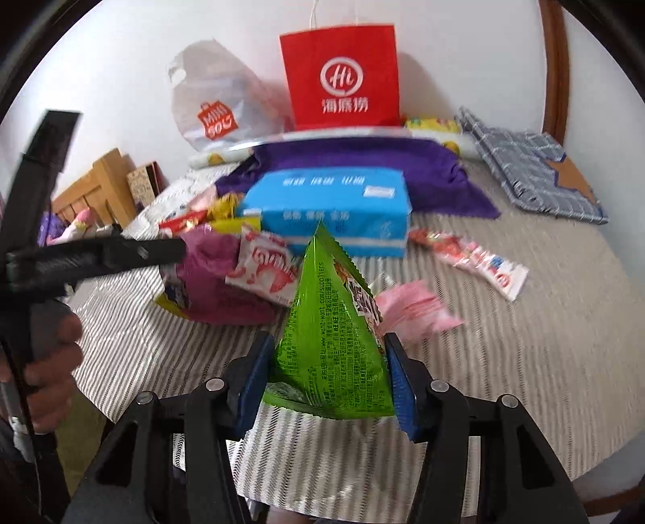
From the lens, the surface at (363,235) is about 21.1 centimeters away.
The camera sees the surface at (367,468) at a depth of 11.0 centimeters.
Between the surface at (276,451) and the surface at (301,147), the one that lies farther from the camera is the surface at (301,147).
